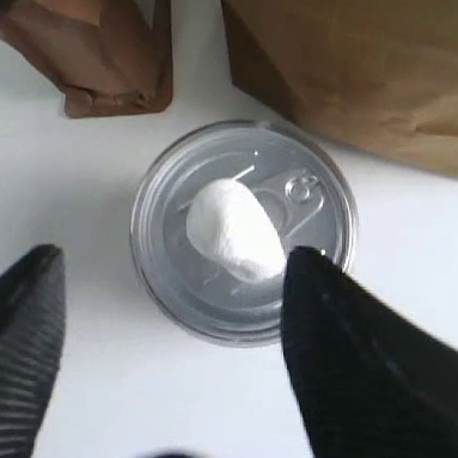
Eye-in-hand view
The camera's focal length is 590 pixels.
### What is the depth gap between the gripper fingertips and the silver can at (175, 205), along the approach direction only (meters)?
0.084 meters

